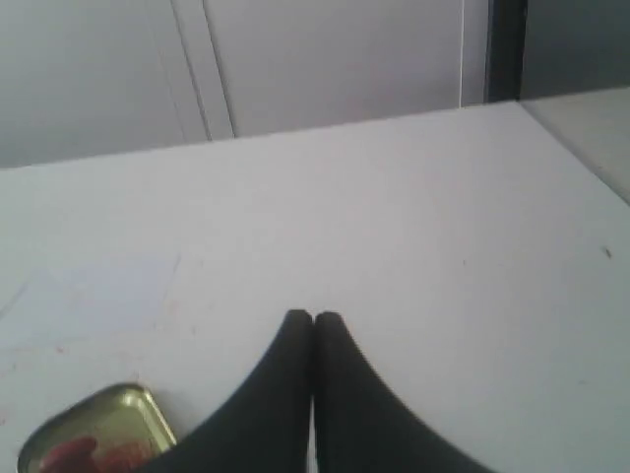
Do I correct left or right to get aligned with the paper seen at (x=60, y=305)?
It's left for the paper seen at (x=60, y=305).
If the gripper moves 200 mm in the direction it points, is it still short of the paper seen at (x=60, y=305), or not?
yes
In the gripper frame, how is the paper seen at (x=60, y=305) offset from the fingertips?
Go 229 mm to the left, 163 mm down and 294 mm forward.
